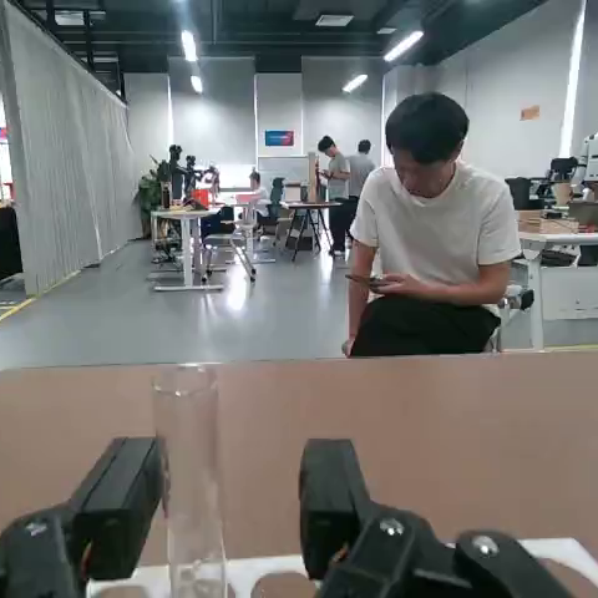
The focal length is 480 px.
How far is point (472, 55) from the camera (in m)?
6.190
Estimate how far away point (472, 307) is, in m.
1.393
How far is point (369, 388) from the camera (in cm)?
55.2
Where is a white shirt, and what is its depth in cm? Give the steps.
Position in the image: (436, 239)
Edges: (351, 230), (515, 219)
Apparent size = √((515 - 351)² + (230 - 219)²) = 164 px
Physical size ≈ 46.5 cm
Depth = focal length · physical size / apparent size = 480 · 46.5 / 164 = 136.1 cm
